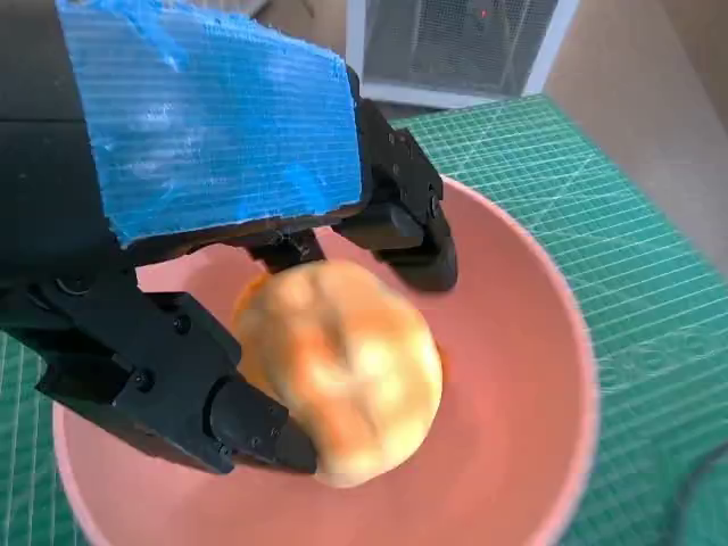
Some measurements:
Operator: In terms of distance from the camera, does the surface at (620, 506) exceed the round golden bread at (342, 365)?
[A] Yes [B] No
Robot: A
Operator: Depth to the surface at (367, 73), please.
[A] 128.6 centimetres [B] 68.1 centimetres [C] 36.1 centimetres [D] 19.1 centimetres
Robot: A
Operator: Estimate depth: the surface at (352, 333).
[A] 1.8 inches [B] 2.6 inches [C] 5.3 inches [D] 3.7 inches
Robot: C
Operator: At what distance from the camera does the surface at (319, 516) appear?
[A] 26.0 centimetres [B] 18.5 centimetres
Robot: B
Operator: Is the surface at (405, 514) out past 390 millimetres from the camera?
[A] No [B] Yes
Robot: A
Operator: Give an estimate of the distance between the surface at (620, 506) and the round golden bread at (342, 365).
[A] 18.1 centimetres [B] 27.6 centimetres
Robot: A
